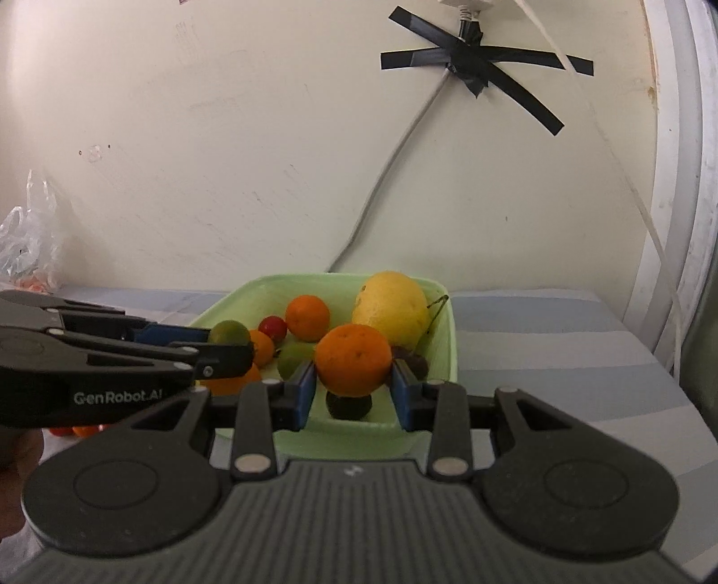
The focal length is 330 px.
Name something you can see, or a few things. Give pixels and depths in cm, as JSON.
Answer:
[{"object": "orange", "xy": [353, 359], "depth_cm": 13.0}]

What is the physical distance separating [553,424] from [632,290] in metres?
0.415

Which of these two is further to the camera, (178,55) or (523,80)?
(178,55)

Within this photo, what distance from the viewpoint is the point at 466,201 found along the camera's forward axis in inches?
12.69

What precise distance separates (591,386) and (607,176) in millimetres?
242

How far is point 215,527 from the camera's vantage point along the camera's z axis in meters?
0.039

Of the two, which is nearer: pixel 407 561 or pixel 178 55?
pixel 407 561

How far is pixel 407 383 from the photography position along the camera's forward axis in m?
0.105

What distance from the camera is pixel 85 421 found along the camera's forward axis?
0.069 meters

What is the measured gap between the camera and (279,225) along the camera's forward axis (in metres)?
0.365

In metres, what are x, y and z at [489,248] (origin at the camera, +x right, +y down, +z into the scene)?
(0.149, -0.046, 0.341)

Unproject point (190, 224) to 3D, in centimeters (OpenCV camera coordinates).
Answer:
(-20.3, -8.3, 38.0)

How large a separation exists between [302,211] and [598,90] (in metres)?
0.365

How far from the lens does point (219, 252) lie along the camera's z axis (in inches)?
15.42

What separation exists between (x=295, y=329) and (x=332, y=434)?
0.148 m

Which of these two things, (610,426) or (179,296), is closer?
(610,426)

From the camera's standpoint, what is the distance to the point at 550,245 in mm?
326

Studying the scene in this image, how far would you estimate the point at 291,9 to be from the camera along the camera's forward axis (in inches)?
9.90
